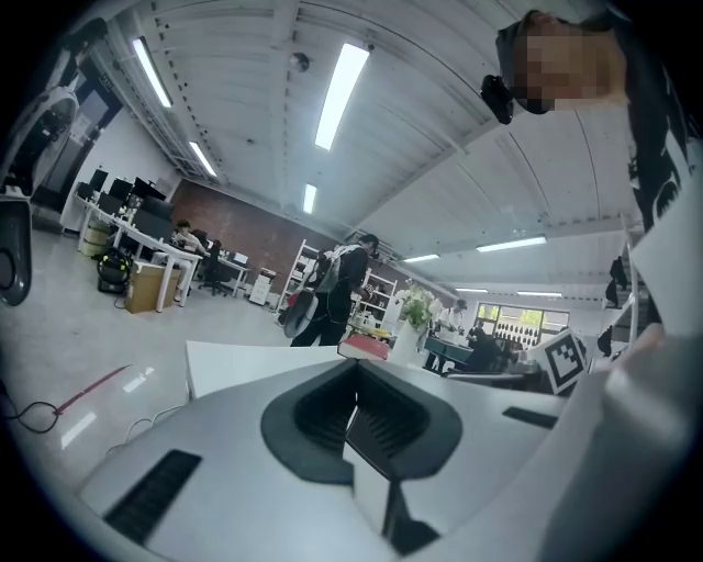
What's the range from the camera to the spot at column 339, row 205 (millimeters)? Estimated at 3644mm.
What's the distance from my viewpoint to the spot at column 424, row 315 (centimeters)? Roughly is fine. Somewhere near 52cm.
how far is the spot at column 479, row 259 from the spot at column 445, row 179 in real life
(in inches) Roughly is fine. It's about 102in.
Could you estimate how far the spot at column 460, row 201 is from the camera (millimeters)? About 2155mm.
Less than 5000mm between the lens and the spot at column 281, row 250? Yes
